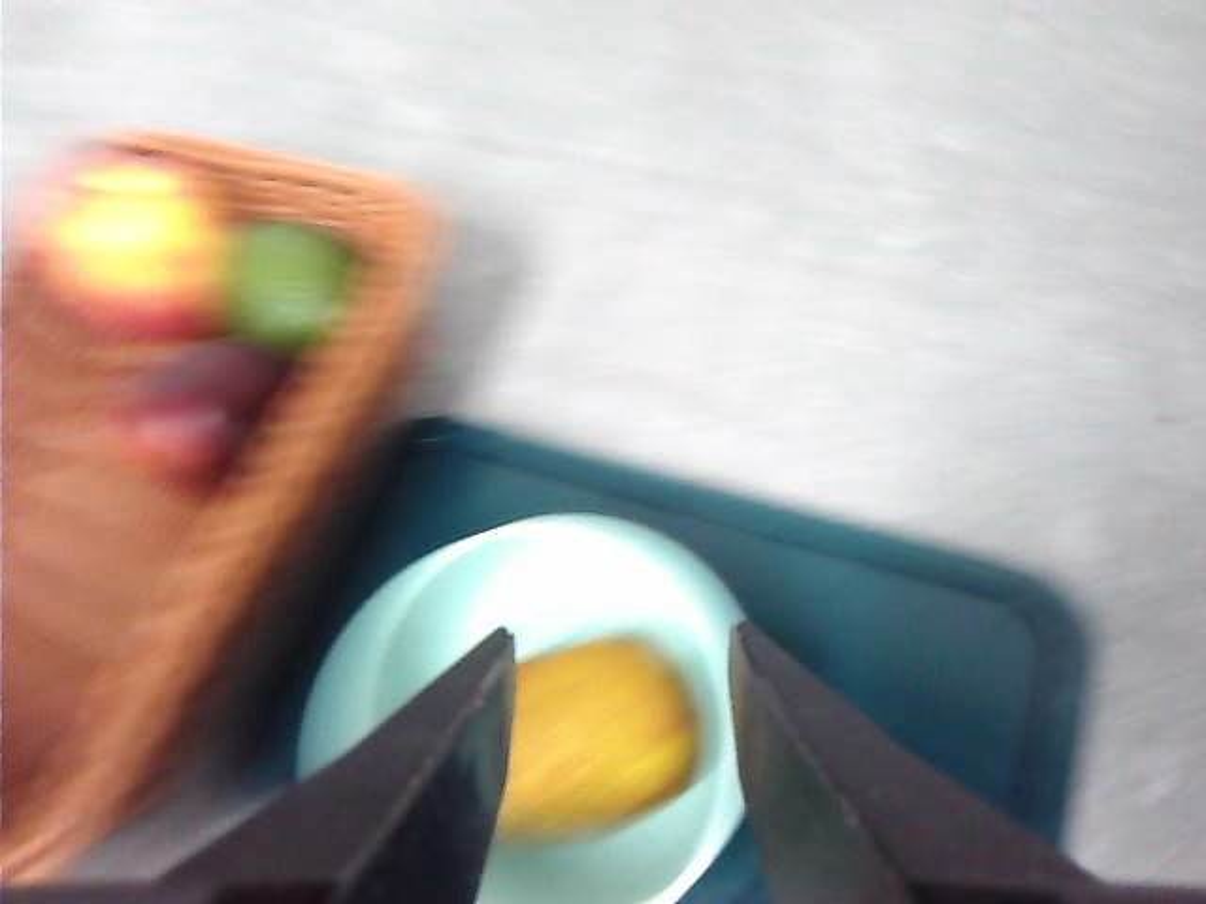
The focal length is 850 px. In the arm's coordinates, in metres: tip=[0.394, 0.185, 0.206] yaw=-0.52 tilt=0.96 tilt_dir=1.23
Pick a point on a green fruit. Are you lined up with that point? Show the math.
Green fruit: pixel (291, 281)
Going straight down, the gripper lands at: (736, 812)
Gap right in the picture ≈ -0.146 m
Gap up in the picture ≈ 0.181 m
Picture right, in the arm's axes = (cos(yaw), sin(yaw)) = (cos(-0.52), sin(-0.52)) = (0.868, -0.497)
Picture up, in the arm's axes = (-sin(yaw), cos(yaw)) = (0.497, 0.868)
Move = gap right · picture right + gap up · picture up = -0.146 · (0.868, -0.497) + 0.181 · (0.497, 0.868) = (-0.037, 0.230) m
Target = tip + move = (0.394, 0.185) + (-0.037, 0.230) = (0.357, 0.415) m
Distance to move = √((-0.037)² + 0.230²) = 0.233 m
Lined up (within 0.02 m)? 0.233 ≥ 0.02, so no
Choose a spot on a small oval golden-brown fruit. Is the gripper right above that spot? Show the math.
Small oval golden-brown fruit: pixel (605, 729)
Going straight down, the gripper lands at: (736, 812)
Gap right in the picture ≈ -0.036 m
Gap up in the picture ≈ 0.023 m
Picture right, in the arm's axes = (cos(yaw), sin(yaw)) = (cos(-0.52), sin(-0.52)) = (0.868, -0.497)
Picture up, in the arm's axes = (-sin(yaw), cos(yaw)) = (0.497, 0.868)
Move = gap right · picture right + gap up · picture up = -0.036 · (0.868, -0.497) + 0.023 · (0.497, 0.868) = (-0.020, 0.038) m
Target = tip + move = (0.394, 0.185) + (-0.020, 0.038) = (0.374, 0.223) m
Distance to move = √((-0.020)² + 0.038²) = 0.043 m
Lined up (within 0.02 m)? 0.043 ≥ 0.02, so no
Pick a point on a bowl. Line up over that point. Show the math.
Bowl: pixel (558, 579)
Going straight down, the gripper lands at: (736, 812)
Gap right in the picture ≈ -0.052 m
Gap up in the picture ≈ 0.071 m
Picture right, in the arm's axes = (cos(yaw), sin(yaw)) = (cos(-0.52), sin(-0.52)) = (0.868, -0.497)
Picture up, in the arm's axes = (-sin(yaw), cos(yaw)) = (0.497, 0.868)
Move = gap right · picture right + gap up · picture up = -0.052 · (0.868, -0.497) + 0.071 · (0.497, 0.868) = (-0.010, 0.087) m
Target = tip + move = (0.394, 0.185) + (-0.010, 0.087) = (0.384, 0.272) m
Distance to move = √((-0.010)² + 0.087²) = 0.088 m
Lined up already (within 0.02 m)? 0.088 ≥ 0.02, so no
